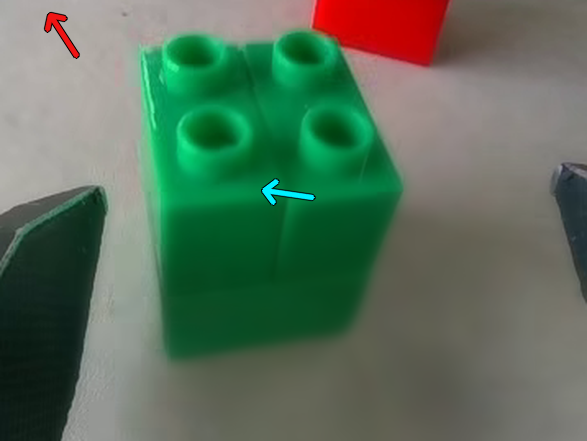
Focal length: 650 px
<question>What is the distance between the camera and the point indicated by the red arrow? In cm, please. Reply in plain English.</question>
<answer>15.6cm from the camera.</answer>
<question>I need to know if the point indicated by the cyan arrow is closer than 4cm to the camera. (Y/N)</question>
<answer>N.</answer>
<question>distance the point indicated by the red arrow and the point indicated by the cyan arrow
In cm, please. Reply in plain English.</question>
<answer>10.6cm or so.</answer>
